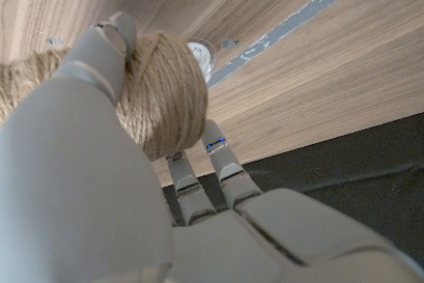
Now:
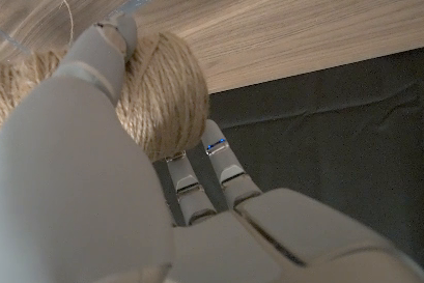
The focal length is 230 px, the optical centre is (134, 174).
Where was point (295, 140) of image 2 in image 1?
[409, 202]
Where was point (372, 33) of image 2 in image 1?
out of view
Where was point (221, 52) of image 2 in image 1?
[282, 119]
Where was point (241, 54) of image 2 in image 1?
[305, 117]
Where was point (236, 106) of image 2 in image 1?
[311, 166]
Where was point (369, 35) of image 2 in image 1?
out of view
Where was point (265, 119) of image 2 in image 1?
[355, 178]
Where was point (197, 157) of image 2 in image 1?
hidden
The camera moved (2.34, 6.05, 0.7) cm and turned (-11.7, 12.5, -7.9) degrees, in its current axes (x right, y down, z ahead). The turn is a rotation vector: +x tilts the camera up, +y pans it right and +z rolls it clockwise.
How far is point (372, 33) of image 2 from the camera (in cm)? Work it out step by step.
Match in image 1: out of view, so can't triangulate
Estimated depth ≈ 32.1 cm
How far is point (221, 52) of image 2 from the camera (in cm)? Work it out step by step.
Match in image 1: (282, 119)
Lens distortion: small, but non-square pixels can throw off triangulation
Estimated depth ≈ 41.3 cm
